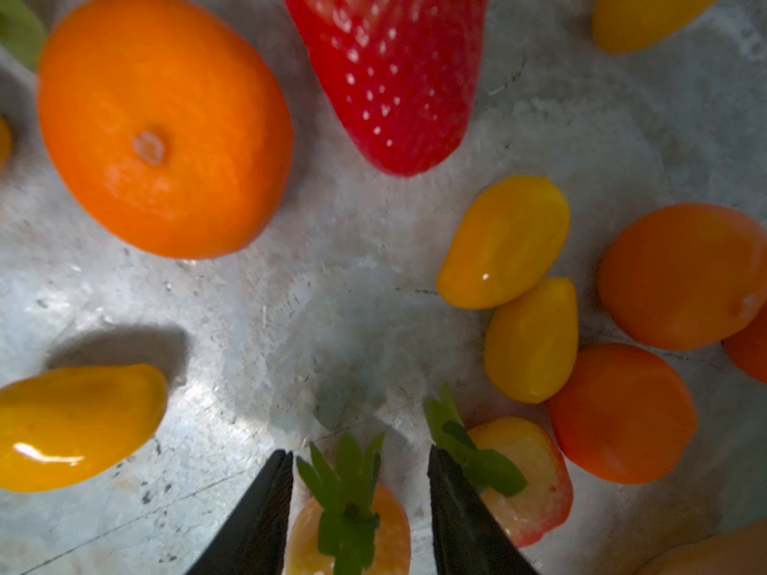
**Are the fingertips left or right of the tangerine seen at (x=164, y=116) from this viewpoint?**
right

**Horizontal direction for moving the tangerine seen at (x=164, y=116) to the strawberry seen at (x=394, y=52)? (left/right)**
right

